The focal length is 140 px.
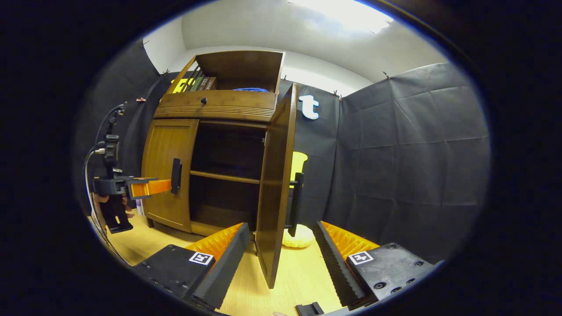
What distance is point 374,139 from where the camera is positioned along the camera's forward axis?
2.604ft

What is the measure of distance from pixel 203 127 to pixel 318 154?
0.901 meters

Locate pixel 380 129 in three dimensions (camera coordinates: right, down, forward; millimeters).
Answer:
(659, -239, 747)

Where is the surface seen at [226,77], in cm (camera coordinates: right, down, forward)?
(-41.3, -70.9, 82.0)

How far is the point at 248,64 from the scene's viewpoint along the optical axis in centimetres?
68.1

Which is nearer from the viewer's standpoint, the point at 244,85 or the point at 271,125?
the point at 271,125

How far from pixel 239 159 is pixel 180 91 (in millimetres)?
619

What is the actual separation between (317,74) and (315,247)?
1905 mm

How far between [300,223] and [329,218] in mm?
260

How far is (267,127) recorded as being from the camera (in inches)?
19.47

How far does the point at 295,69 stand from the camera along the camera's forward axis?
1324 millimetres

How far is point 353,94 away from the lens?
3.471 ft

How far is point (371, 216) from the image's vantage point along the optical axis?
70.0 centimetres

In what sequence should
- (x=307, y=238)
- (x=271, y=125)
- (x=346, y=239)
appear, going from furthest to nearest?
(x=307, y=238), (x=271, y=125), (x=346, y=239)

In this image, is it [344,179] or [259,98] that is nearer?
[259,98]

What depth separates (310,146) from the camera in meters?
1.146

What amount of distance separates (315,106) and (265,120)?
88.3cm

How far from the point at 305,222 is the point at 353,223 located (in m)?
0.443

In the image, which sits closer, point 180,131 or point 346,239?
point 346,239

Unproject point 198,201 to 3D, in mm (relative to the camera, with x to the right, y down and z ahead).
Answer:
(-551, 298, 776)

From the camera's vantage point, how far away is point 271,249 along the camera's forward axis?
0.724 feet

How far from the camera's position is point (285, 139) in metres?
0.224

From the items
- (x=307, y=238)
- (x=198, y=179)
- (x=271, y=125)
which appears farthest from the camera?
(x=198, y=179)
